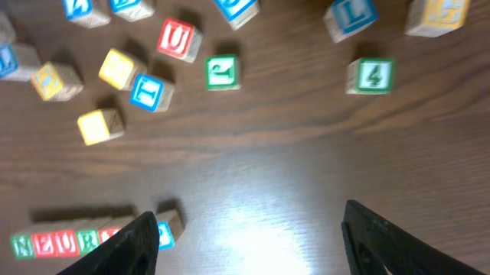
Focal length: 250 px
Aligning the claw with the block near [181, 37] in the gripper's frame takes 6.1 cm to the left and 5.9 cm up.
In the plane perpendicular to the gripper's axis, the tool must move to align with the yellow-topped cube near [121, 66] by 12.5 cm to the left and 3.2 cm up.
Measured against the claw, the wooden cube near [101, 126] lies left.
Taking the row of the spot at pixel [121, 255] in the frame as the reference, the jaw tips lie above it.
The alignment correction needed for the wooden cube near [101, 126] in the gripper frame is 15.2 cm to the left and 2.9 cm down.
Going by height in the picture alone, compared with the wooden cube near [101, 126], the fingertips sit lower.
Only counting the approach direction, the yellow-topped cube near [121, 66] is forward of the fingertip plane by 18.6 cm.
